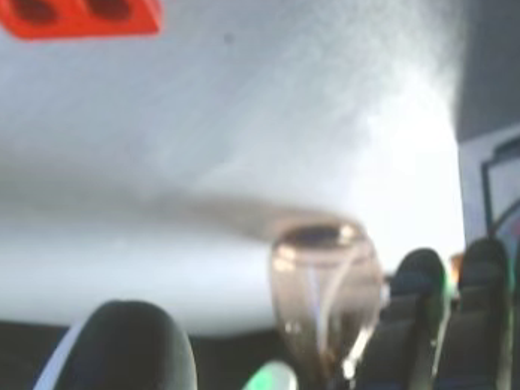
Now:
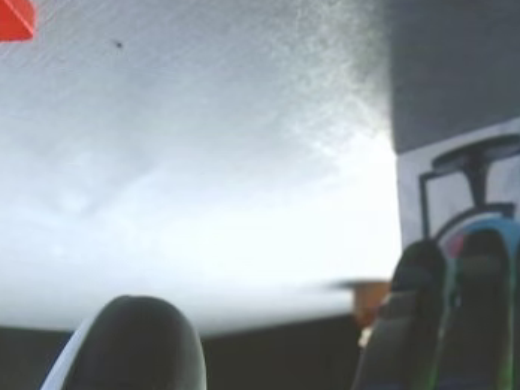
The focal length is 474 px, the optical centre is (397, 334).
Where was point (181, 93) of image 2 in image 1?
[274, 85]
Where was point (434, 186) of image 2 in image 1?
[495, 172]
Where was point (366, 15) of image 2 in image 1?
[457, 10]
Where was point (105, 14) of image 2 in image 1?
[224, 10]
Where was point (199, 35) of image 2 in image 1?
[303, 29]
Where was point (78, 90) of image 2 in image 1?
[181, 83]
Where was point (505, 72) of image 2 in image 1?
out of view
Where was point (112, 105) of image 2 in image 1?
[208, 97]
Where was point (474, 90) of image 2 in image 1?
out of view
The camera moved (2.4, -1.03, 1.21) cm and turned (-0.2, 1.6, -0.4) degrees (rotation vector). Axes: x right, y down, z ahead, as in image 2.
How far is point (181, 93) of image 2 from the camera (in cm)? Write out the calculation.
Same point in image 1: (274, 85)
Lens distortion: too large to triangulate
Depth by eye ≈ 15.6 cm
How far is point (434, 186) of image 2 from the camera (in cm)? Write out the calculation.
Same point in image 1: (495, 172)
Lens distortion: small
With the camera's turn undone = (495, 172) rotated by (0.2, -1.6, 0.4) degrees = (483, 172)
Parallax in x = 483 - 434 = 49 px
Pixels from centre = 483 - 397 = 86 px
Depth = (focal length * move right - pixels from centre * move ahead) / parallax = (474 * 2.4 - 86 * 1.21) / 49 = (1137.6 - 104.06) / 49 = 1033.54 / 49 = 21.1 cm
